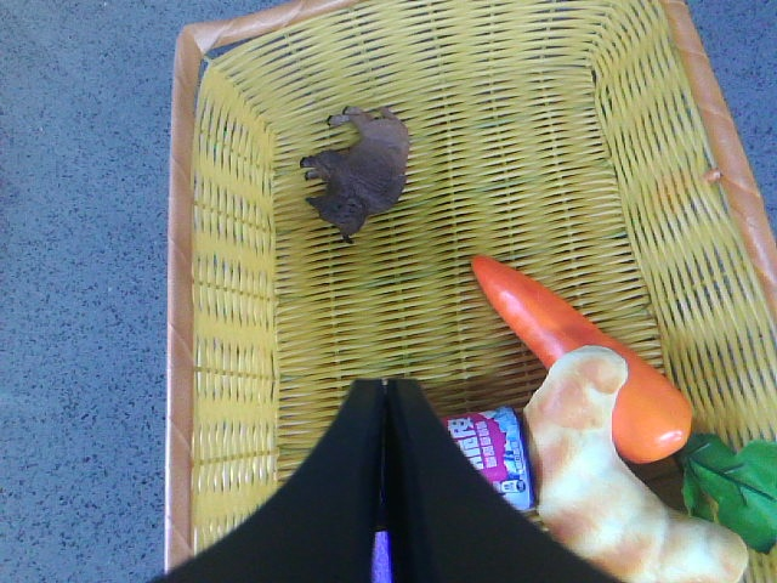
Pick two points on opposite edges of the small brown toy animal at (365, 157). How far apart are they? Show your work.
Real size ≈ 7.7 cm
Edge pixels: (313, 207), (402, 122)
Size in pixels = sqrt((402 - 313)^2 + (207 - 122)^2) = 123 px
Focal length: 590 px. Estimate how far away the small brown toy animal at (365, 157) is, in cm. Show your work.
Distance from the camera = focal length * real size / size in pixels = 590 * 7.7 / 123 = 36.9 cm
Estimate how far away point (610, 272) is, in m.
0.335
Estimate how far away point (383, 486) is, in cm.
10.1
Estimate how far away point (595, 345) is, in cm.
29.6
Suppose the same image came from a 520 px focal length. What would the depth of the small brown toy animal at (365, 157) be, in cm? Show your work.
Distance from the camera = focal length * real size / size in pixels = 520 * 7.7 / 123 = 32.6 cm
